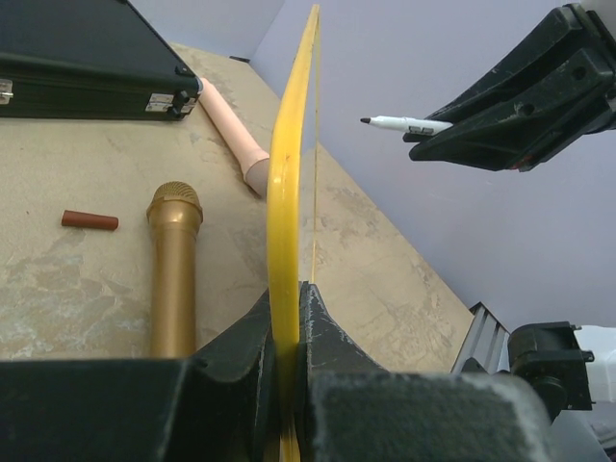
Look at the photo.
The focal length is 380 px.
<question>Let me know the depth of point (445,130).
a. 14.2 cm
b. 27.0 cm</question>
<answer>b</answer>
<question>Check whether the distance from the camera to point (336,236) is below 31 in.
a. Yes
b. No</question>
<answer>a</answer>
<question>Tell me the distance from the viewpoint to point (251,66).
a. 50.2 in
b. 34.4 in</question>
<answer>b</answer>
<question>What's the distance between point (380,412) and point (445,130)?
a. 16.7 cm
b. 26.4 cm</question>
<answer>b</answer>
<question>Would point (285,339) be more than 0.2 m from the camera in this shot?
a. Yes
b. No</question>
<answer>b</answer>
